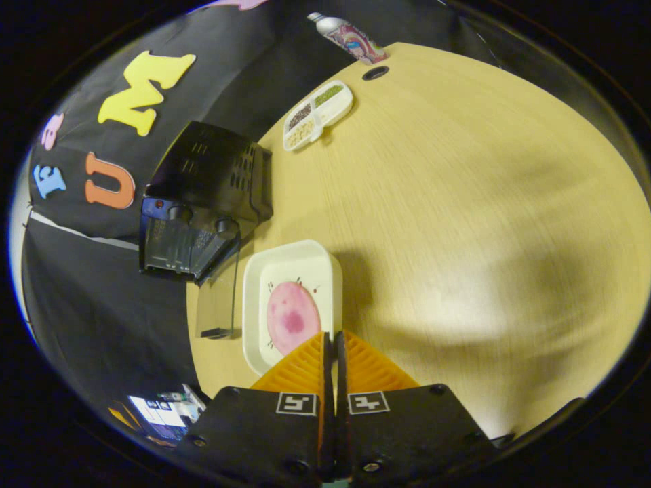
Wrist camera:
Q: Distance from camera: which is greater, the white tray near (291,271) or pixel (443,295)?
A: The white tray near (291,271)
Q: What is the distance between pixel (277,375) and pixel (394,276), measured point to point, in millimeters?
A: Approx. 126 mm
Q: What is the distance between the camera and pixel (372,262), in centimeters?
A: Approx. 19.3 cm
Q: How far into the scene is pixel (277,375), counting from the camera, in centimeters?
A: Approx. 9.1 cm
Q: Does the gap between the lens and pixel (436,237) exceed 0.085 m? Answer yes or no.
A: Yes
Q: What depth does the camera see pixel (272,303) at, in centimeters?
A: Approx. 19.9 cm
